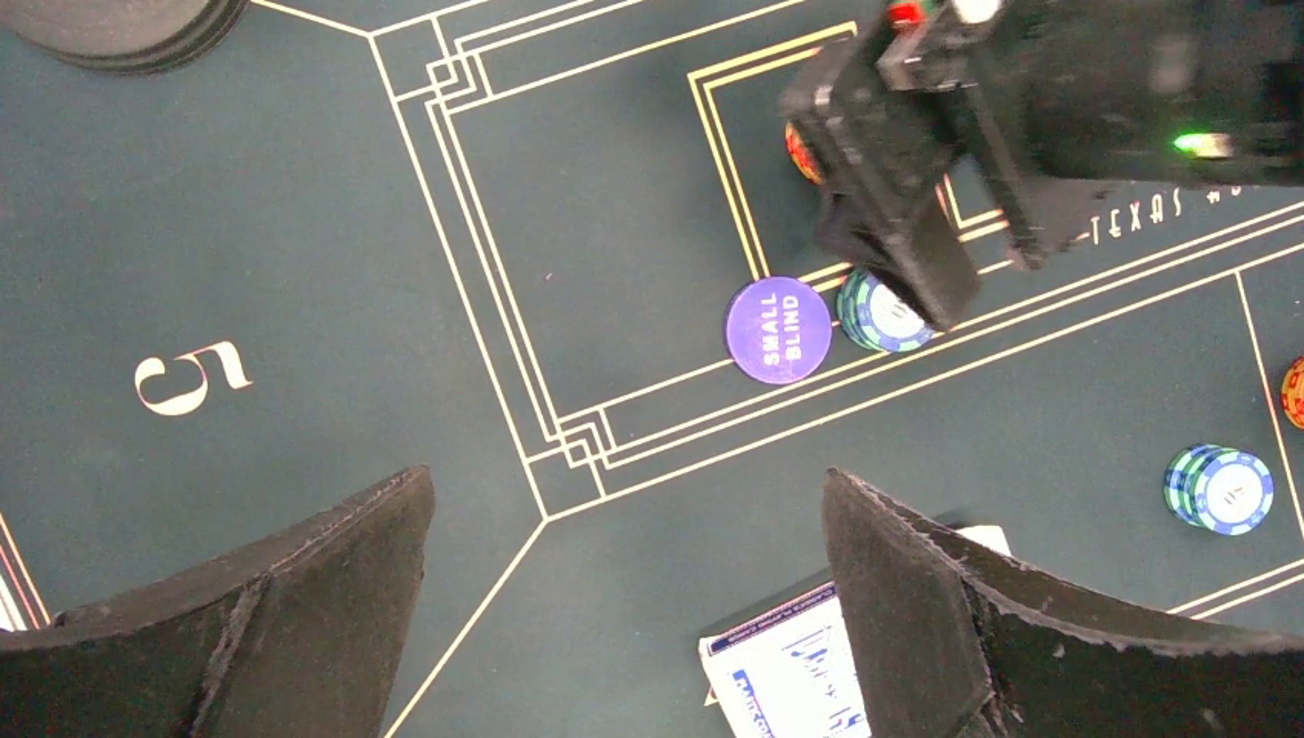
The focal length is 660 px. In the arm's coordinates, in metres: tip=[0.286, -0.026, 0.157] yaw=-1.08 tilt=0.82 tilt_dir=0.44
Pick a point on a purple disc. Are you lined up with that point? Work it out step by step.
Purple disc: at (780, 322)
Going straight down, the gripper lands at: (622, 420)
Gap right in the image ~ 0.069 m
Gap up in the image ~ 0.044 m
Image right, in the arm's axes = (cos(yaw), sin(yaw)) = (cos(-1.08), sin(-1.08)) = (0.471, -0.882)
Image up, in the arm's axes = (-sin(yaw), cos(yaw)) = (0.882, 0.471)
Move = gap right * image right + gap up * image up = 0.069 * (0.471, -0.882) + 0.044 * (0.882, 0.471) = (0.071, -0.040) m
New position = tip + move = (0.286, -0.026) + (0.071, -0.040) = (0.357, -0.066) m
Length of the move = sqrt(0.071**2 + (-0.040)**2) = 0.081 m
Lined up (within 0.02 m)? 0.081 >= 0.02, so no
